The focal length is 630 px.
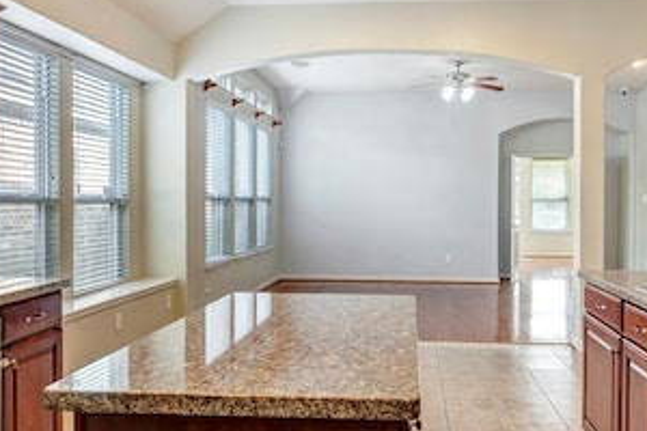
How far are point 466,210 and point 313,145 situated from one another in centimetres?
254

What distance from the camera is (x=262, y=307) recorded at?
222 centimetres

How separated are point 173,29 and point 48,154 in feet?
5.36

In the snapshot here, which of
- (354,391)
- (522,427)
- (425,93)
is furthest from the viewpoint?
(425,93)

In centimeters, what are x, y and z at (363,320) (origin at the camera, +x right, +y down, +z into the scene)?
(13, 33, 196)

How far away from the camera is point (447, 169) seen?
947cm

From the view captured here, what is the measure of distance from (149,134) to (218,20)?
112 cm

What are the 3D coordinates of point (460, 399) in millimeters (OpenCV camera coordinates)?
(884, 1175, 3989)

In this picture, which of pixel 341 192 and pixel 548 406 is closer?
pixel 548 406

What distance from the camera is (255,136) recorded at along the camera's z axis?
8365mm

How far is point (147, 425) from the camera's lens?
4.25ft

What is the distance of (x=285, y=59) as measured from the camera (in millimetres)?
5375

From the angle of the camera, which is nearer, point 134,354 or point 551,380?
point 134,354

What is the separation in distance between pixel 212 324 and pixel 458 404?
245 centimetres

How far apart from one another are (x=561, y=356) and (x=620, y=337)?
2565 millimetres

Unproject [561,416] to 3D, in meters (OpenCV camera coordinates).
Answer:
(1.41, 1.18, 3.64)

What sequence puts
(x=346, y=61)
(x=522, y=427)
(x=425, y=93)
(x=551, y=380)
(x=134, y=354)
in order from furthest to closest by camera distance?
(x=425, y=93) > (x=346, y=61) > (x=551, y=380) > (x=522, y=427) > (x=134, y=354)

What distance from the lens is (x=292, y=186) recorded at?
9.80 meters

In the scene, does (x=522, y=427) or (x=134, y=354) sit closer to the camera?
(x=134, y=354)

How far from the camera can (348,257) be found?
969cm

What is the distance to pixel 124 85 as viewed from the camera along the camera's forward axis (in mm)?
5049

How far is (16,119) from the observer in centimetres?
368

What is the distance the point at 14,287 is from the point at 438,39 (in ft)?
12.3
